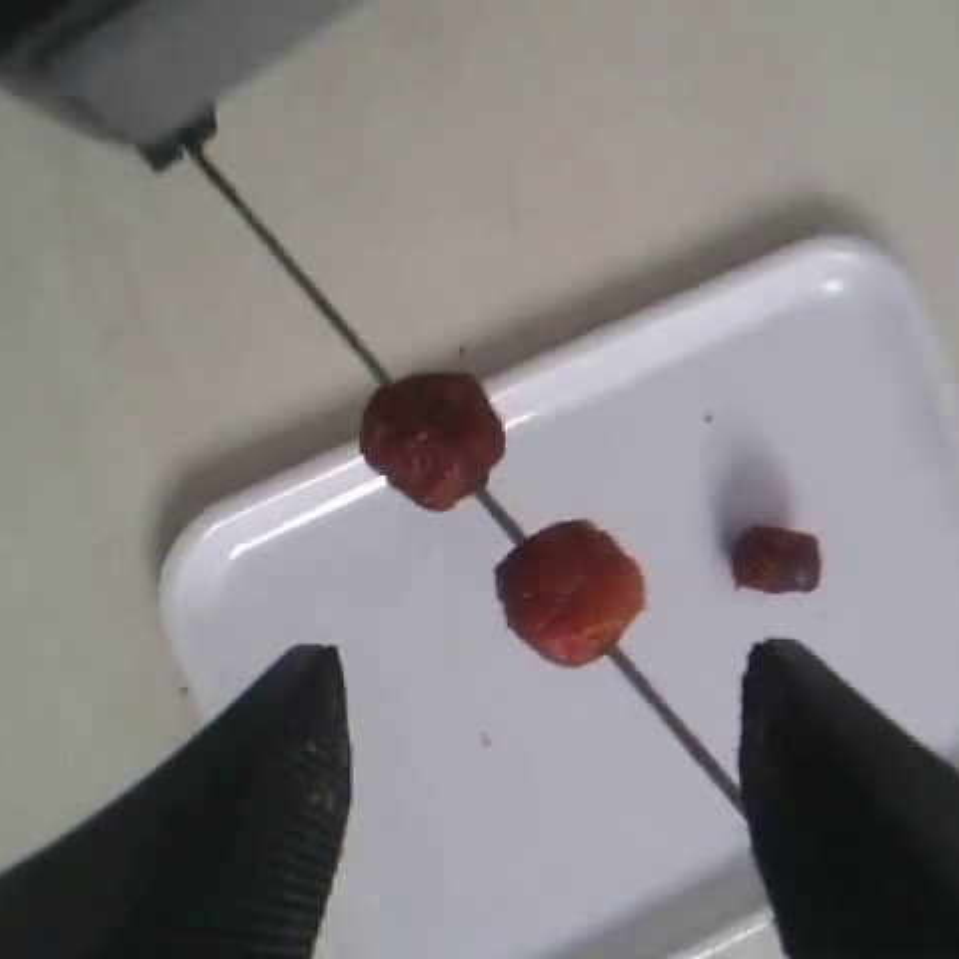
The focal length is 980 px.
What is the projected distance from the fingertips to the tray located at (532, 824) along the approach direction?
around 6.2 in
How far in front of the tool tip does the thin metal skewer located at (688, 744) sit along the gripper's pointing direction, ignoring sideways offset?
around 6.7 in
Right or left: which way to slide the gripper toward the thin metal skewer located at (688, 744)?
right
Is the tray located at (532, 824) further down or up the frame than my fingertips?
down
